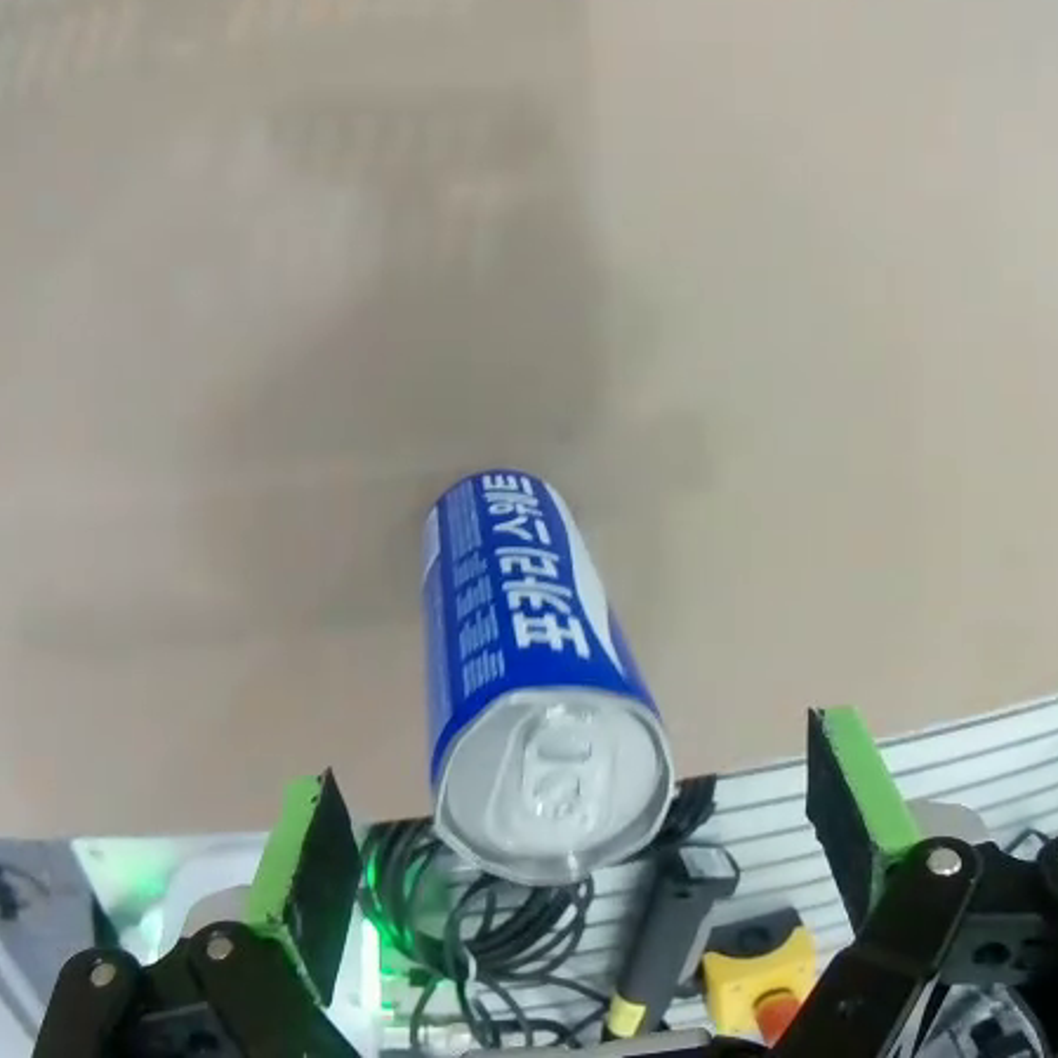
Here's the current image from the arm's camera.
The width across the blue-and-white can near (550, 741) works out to 2in.
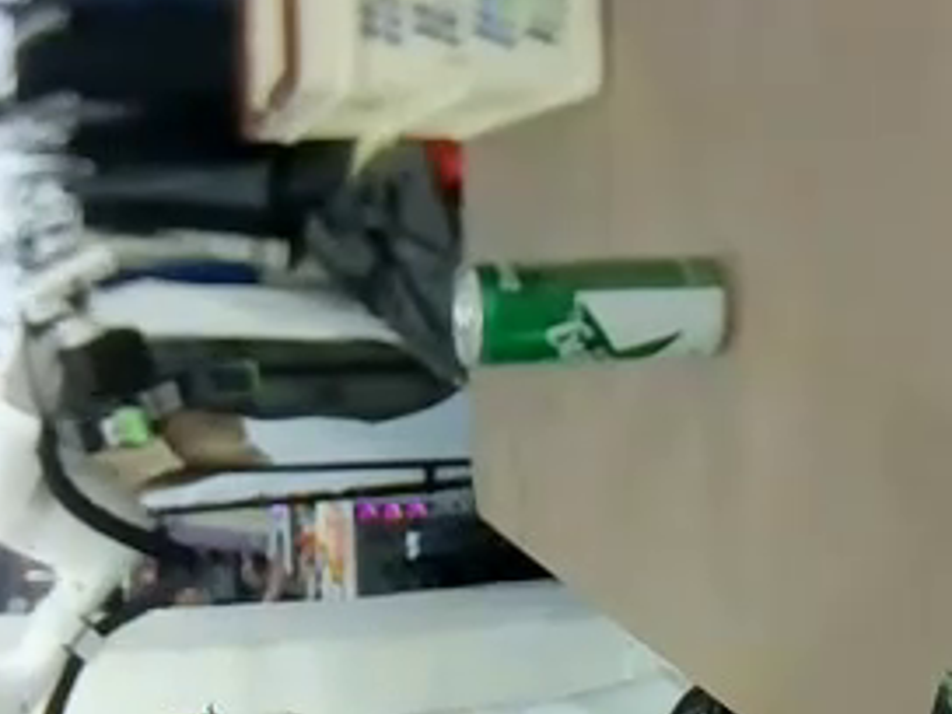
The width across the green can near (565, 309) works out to 2in.
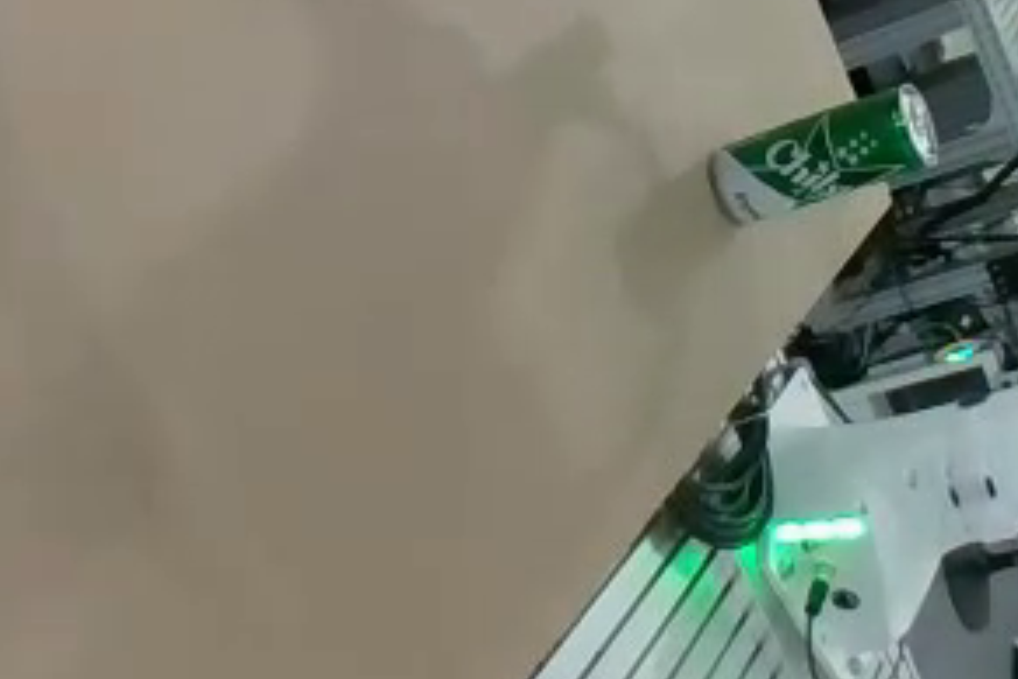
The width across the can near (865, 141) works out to 2in.
